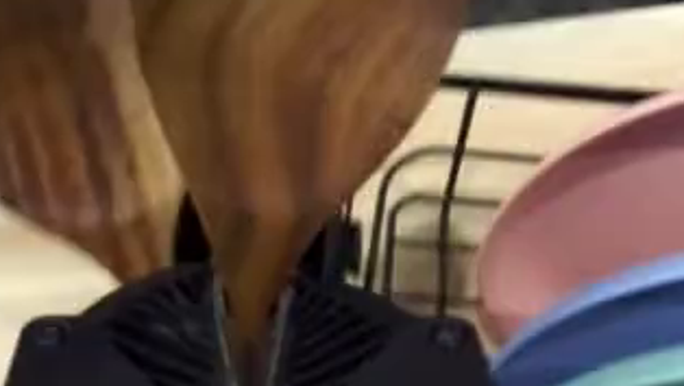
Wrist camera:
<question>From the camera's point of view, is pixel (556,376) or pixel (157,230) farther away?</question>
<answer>pixel (556,376)</answer>
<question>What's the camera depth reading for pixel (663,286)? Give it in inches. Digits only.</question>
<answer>9.2</answer>
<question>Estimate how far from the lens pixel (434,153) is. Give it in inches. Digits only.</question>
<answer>17.1</answer>
